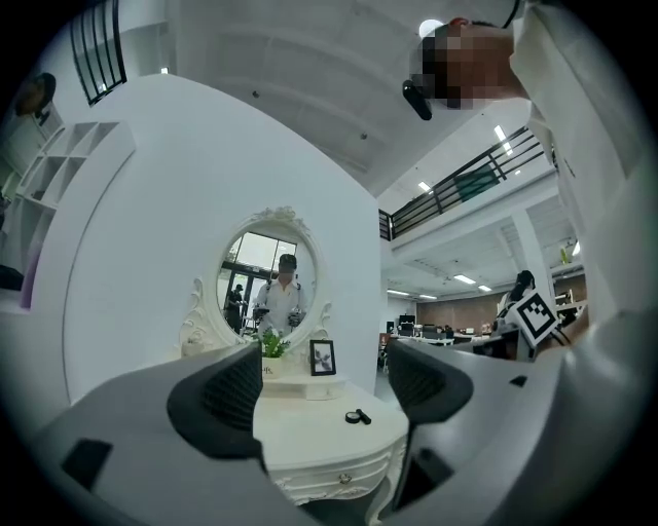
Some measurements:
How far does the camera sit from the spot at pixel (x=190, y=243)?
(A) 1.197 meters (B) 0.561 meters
B
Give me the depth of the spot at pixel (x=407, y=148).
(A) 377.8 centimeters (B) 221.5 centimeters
A
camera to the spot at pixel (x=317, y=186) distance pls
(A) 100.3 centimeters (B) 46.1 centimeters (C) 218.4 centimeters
A
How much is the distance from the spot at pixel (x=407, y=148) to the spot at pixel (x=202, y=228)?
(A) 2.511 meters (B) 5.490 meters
B
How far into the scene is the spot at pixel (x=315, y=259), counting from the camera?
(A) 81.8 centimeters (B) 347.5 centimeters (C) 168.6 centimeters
A
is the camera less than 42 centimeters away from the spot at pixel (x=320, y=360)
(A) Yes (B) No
B
